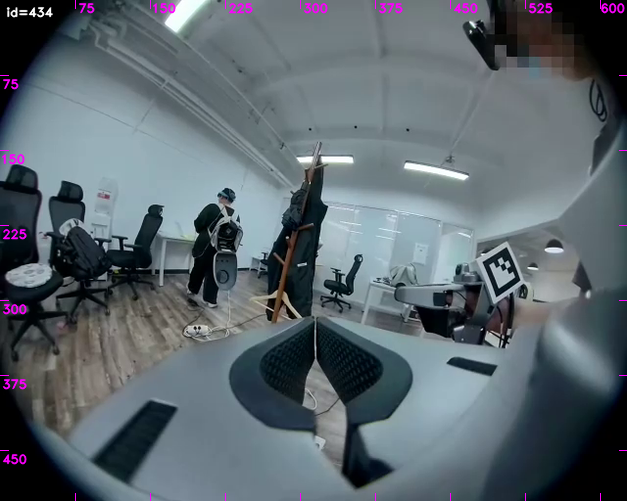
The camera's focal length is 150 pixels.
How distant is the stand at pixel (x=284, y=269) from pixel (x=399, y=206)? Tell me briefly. The real-world distance between pixel (x=399, y=206) and the stand at pixel (x=284, y=269) is approximately 12.2 ft.
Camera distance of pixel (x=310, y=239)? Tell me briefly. The distance between the lens and pixel (x=310, y=239) is 2.9 ft.
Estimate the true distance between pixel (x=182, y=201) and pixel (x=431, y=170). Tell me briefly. The vector from pixel (x=182, y=201) to pixel (x=431, y=170) has a length of 15.2 ft.
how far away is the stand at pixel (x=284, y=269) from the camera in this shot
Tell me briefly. The stand at pixel (x=284, y=269) lies at roughly 2.8 ft from the camera.
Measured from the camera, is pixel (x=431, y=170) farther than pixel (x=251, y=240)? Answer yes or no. No.
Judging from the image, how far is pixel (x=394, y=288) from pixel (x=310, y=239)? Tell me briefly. As the crow flies, pixel (x=394, y=288) to pixel (x=310, y=239) is 6.1 ft.
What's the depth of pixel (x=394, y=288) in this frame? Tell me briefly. Measured from the camera, pixel (x=394, y=288) is 6.8 ft away.
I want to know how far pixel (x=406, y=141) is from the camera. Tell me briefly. The z-distance from the camera to pixel (x=406, y=141) is 8.3 ft.
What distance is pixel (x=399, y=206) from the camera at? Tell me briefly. Pixel (x=399, y=206) sits 11.4 ft from the camera.
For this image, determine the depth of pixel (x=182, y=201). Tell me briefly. The depth of pixel (x=182, y=201) is 6.8 ft.
